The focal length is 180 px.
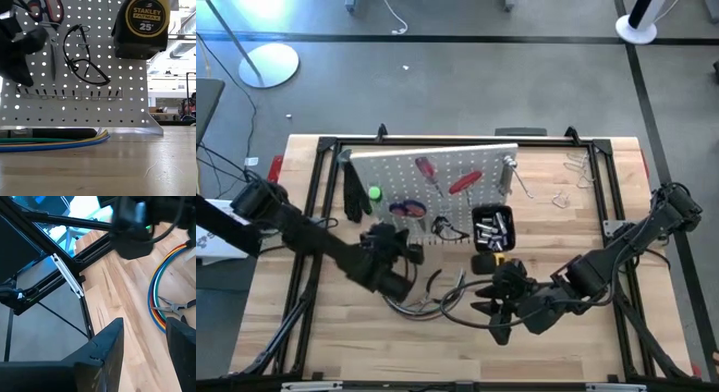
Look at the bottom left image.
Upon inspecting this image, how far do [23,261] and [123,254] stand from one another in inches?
100.65

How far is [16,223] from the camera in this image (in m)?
0.475

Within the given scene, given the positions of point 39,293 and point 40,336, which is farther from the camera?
point 40,336

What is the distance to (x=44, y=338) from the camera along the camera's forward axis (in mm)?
1716

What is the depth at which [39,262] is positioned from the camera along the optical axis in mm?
2550

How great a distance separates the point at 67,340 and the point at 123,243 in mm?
1401

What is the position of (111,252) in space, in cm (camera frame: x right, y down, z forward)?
(4.6, -13.6, 57.6)

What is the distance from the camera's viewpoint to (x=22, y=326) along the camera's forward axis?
2.022 metres

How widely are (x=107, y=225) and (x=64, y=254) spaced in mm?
157

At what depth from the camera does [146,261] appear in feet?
1.549

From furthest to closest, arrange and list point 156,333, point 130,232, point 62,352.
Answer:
point 62,352
point 156,333
point 130,232

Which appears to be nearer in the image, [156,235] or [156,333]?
[156,333]

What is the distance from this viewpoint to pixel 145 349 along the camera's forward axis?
0.357 meters

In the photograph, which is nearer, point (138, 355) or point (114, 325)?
point (114, 325)

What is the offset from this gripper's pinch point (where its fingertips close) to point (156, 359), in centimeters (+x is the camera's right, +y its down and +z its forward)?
(8.5, 11.2, 22.8)

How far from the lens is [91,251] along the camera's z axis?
2.033 ft

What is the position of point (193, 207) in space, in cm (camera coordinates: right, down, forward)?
(13.2, -12.2, 22.5)

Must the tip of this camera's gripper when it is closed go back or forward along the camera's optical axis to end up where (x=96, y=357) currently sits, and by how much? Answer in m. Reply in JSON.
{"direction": "back", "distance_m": 0.045}

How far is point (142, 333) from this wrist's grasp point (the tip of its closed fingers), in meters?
0.289

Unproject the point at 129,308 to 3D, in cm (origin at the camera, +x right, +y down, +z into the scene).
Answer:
(7.9, 3.7, 43.0)

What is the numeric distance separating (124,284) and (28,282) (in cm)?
219.3

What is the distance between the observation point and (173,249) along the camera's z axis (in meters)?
0.437

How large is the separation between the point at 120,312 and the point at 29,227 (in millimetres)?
319

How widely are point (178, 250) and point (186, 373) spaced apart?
0.422m

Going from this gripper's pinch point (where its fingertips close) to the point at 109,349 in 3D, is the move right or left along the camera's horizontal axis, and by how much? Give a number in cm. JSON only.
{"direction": "left", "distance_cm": 2.6}

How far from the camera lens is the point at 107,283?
0.514 m

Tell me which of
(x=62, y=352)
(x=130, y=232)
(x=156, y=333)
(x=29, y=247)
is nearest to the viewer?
(x=130, y=232)
